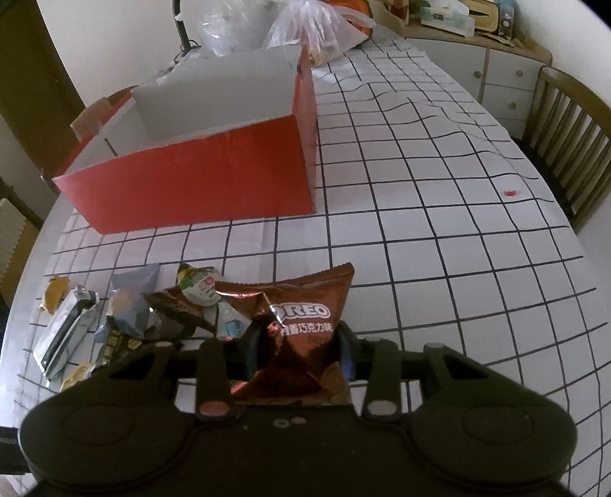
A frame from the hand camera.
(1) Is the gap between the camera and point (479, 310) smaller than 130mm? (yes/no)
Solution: no
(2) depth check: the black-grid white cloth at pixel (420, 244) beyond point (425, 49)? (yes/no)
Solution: no
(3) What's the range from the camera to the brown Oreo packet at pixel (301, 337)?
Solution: ~120mm
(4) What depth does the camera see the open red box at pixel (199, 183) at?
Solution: ~227mm
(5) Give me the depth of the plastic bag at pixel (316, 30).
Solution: ~421mm
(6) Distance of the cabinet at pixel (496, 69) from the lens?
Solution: ~583mm
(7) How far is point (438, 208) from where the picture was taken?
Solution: ~248mm
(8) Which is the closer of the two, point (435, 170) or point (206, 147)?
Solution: point (206, 147)
